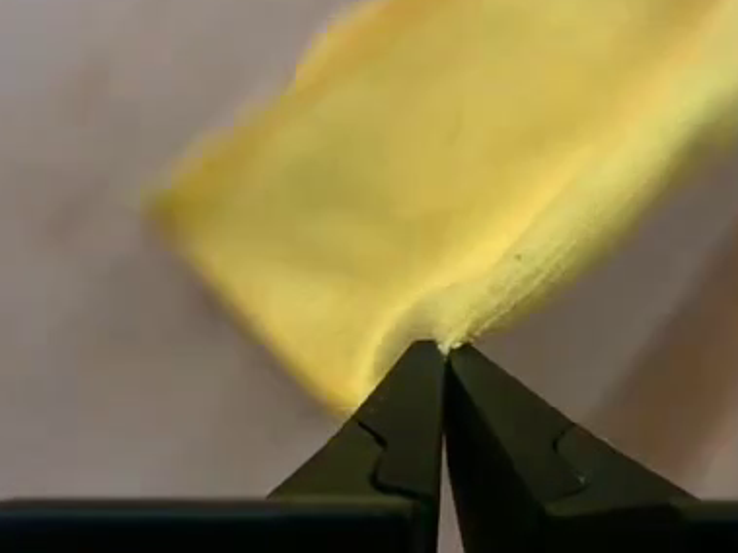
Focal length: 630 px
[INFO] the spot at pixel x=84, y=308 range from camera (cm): 16.7
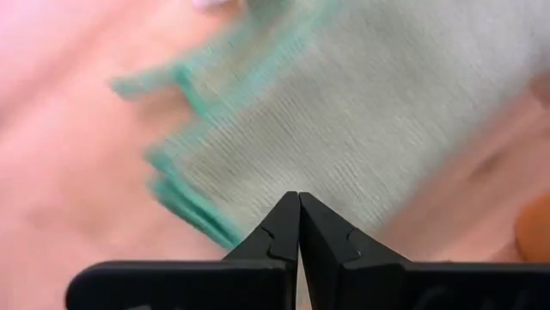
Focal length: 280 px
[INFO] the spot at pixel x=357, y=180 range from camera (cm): 14.5
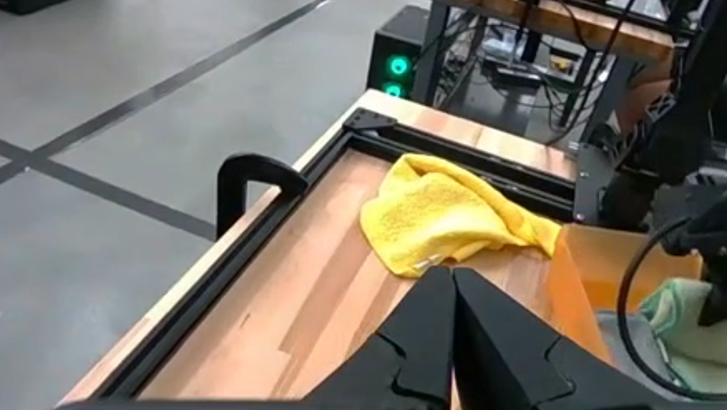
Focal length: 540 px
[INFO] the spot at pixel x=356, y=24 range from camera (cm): 342.7
